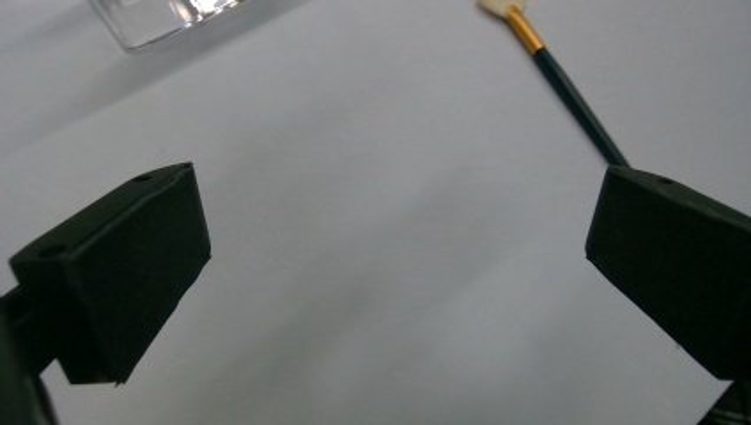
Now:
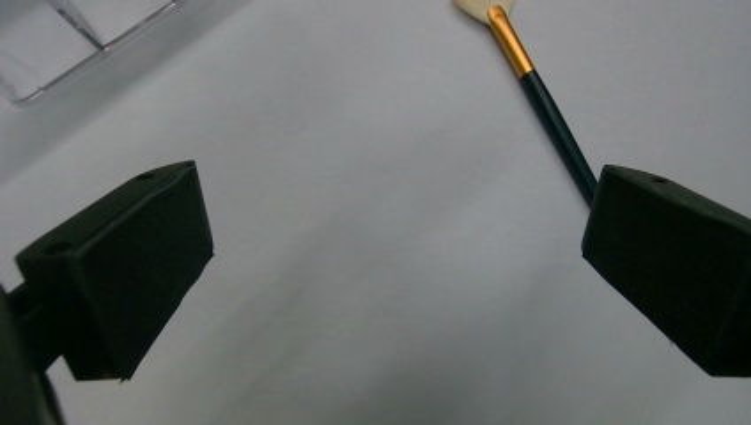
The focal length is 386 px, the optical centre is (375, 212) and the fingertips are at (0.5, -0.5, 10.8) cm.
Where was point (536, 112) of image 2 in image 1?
[549, 81]
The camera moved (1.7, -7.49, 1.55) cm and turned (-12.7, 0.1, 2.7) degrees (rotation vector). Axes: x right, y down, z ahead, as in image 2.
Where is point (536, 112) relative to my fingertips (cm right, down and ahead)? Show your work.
Same point in image 1: (549, 81)
Lens distortion: small
Corrected for the turn = (549, 81) rotated by (12.7, -0.1, -2.7) degrees = (559, -33)
Shift in y = -33 - 112 = -145 px
Pixels from centre = -33 - 212 = -245 px
Depth = (focal length × move down - pixels from centre × move ahead) / shift = (386 × (-7.49) - (-245) × 1.55) / (-145) = (-2891.14 - (-379.75)) / (-145) = -2511.39 / (-145) = 17.3 cm
Right of the camera = (x - centre x) × depth / focal length = (536 - 375) × 17.3 / 386 = 7.2 cm
Down from the camera = (y - centre y) × depth / focal length = (112 - 212) × 17.3 / 386 = -4.5 cm
From the fingertips = (right, down, depth) - fingertips = (7.2, -4.5, 17.3) - (0.5, -0.5, 10.8) = (6.7, -4.0, 6.5) cm
If I closed now, would that point be between the fingertips? no
